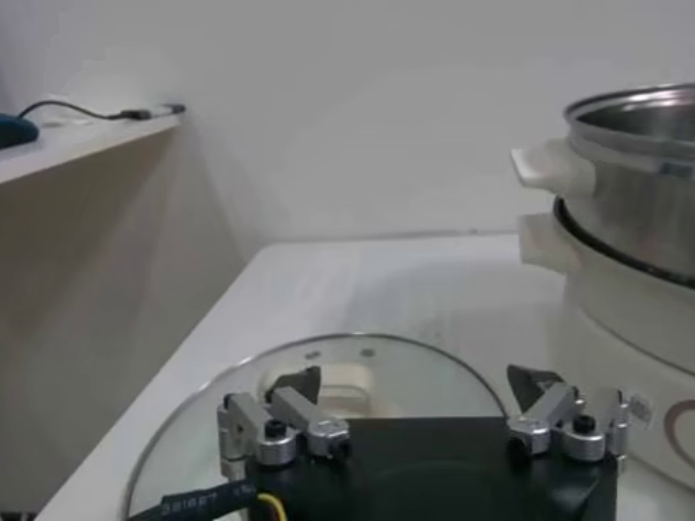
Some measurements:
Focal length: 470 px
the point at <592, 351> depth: 12.2 inches.
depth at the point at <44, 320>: 35.8 inches.
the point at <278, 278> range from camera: 25.2 inches.
